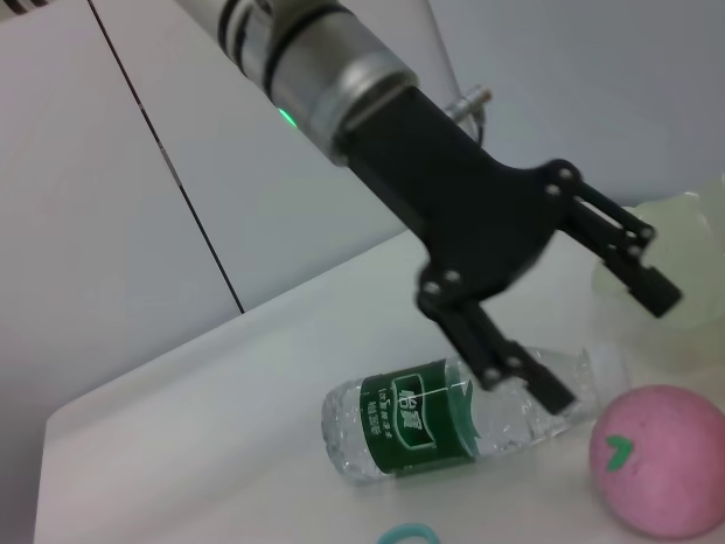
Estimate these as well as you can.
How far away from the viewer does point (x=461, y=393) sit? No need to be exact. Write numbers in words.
Forty centimetres.

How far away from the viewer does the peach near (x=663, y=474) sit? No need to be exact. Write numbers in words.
Thirty centimetres.

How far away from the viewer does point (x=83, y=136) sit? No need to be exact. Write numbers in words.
Seventy-six centimetres.

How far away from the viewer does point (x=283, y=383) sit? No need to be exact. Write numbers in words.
Sixty-three centimetres.

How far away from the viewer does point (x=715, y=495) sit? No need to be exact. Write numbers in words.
Thirty centimetres.

